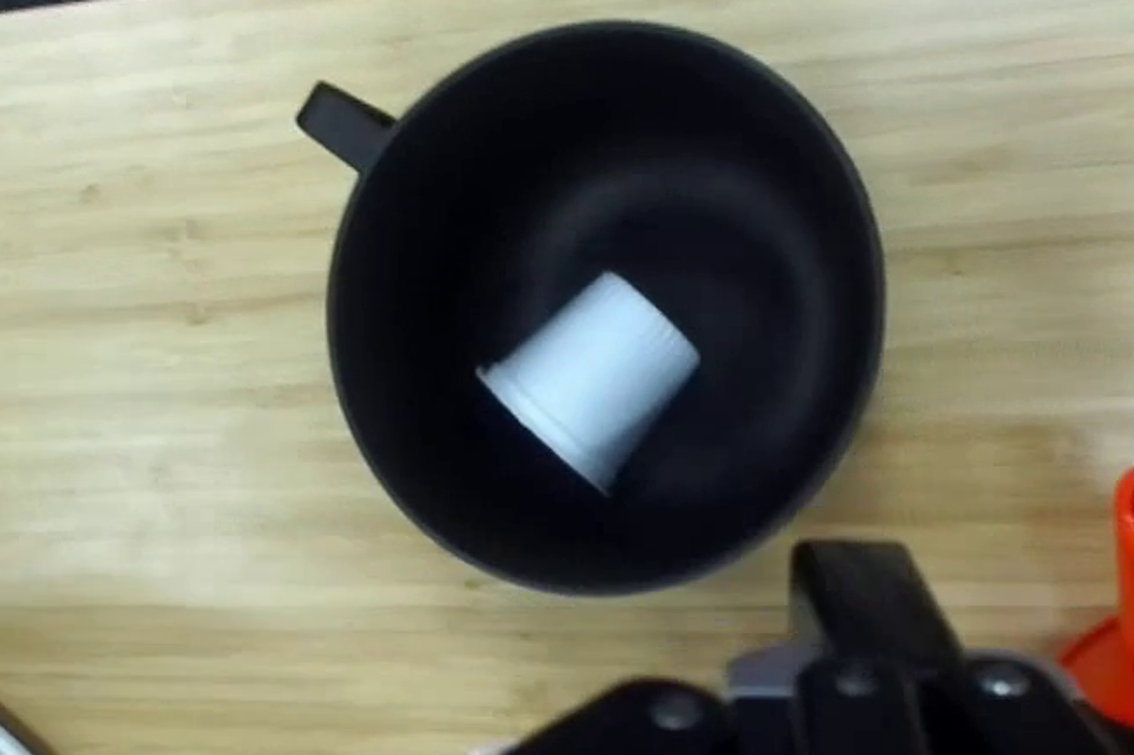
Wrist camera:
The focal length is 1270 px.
Given a 4 inches finger opening, is the white cup too wide?
nope
To get the white cup onto the black bowl at [719, 188], is the required image direction down or up?
up
